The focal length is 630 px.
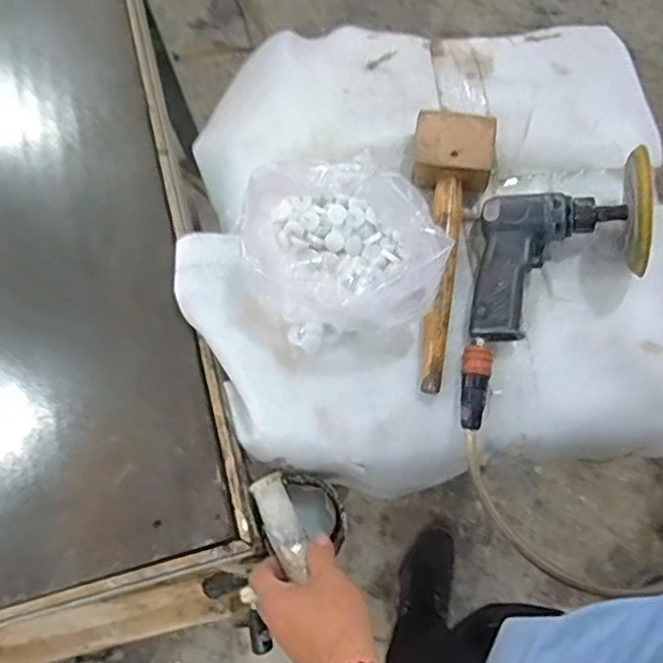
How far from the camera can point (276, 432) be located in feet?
1.896

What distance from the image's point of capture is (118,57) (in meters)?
0.699

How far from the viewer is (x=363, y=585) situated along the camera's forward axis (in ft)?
3.931

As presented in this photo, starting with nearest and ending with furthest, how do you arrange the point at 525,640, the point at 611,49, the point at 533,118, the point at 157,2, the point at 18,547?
the point at 525,640, the point at 18,547, the point at 533,118, the point at 611,49, the point at 157,2

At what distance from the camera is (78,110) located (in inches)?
26.98

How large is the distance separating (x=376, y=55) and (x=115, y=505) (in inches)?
21.39

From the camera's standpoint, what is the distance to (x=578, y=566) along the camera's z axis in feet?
3.906

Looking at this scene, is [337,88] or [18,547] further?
[337,88]

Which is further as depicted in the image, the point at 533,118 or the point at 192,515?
the point at 533,118

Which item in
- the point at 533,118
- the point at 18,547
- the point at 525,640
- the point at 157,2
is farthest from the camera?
the point at 157,2

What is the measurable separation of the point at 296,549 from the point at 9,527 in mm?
251

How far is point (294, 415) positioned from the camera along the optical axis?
1.902 ft

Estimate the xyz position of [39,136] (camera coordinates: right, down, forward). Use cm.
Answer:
(-31.6, -21.2, 67.9)

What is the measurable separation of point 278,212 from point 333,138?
129 mm

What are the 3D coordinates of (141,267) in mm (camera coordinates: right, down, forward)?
(-187, -63, 619)

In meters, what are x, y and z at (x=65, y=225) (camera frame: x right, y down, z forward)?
(-0.272, -0.108, 0.642)

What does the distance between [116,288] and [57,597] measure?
279 mm

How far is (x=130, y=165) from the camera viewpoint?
654 mm

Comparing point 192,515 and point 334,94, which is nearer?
point 192,515

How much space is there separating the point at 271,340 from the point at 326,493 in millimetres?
155

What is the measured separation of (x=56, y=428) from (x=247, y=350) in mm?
187

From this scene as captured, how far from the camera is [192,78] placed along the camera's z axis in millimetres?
1536

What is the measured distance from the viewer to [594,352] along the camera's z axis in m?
0.589
